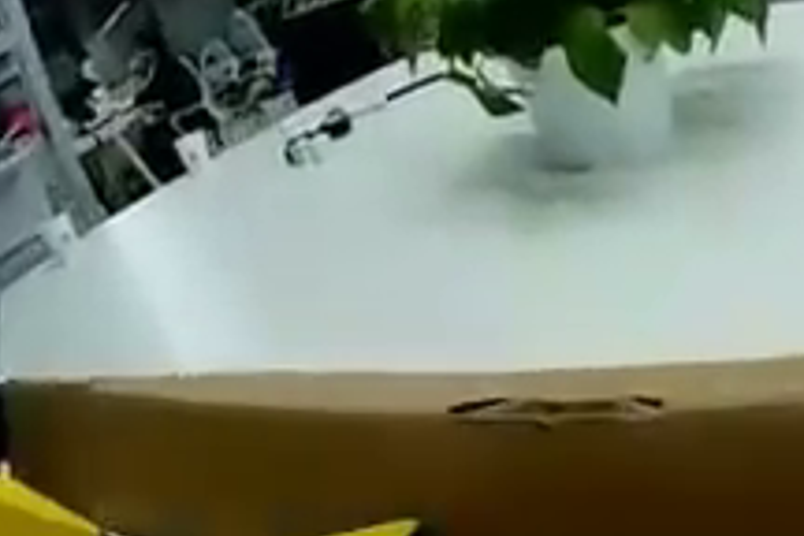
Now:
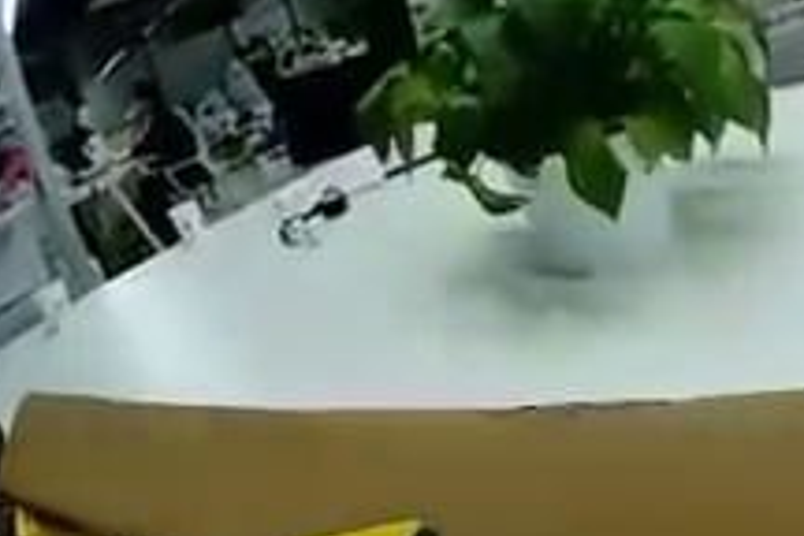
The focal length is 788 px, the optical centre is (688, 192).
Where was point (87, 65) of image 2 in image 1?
[89, 19]
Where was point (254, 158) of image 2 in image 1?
[258, 104]
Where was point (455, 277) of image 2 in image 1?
[460, 181]
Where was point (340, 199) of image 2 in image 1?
[344, 120]
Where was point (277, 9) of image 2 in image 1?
out of view
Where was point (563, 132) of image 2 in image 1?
[564, 20]
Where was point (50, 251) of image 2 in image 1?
[56, 196]
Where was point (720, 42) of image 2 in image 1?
out of view
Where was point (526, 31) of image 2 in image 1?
out of view
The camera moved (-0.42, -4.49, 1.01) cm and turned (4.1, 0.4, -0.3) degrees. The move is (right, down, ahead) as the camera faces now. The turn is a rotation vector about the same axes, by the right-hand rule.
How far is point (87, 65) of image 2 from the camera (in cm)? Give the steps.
Same point in image 1: (89, 19)
Lens distortion: too large to triangulate
Depth by eye: about 433.7 cm
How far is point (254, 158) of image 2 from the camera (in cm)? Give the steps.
Same point in image 1: (258, 104)
Lens distortion: too large to triangulate
Depth by eye: about 469.0 cm
